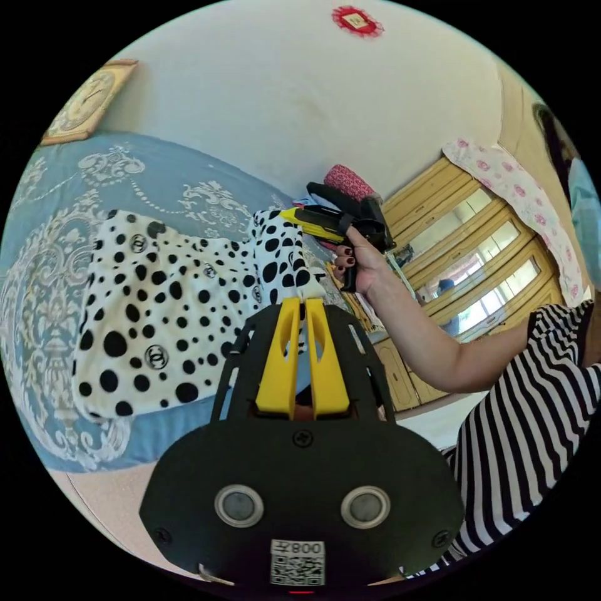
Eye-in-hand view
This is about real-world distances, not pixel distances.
distance from the spot at 390,201 to the spot at 344,382 is roughly 2.213 meters
distance from the spot at 171,436 to the spot at 269,365 is roughly 0.252 meters
distance from the spot at 209,298 to the spot at 400,234 is roughly 1.907 meters
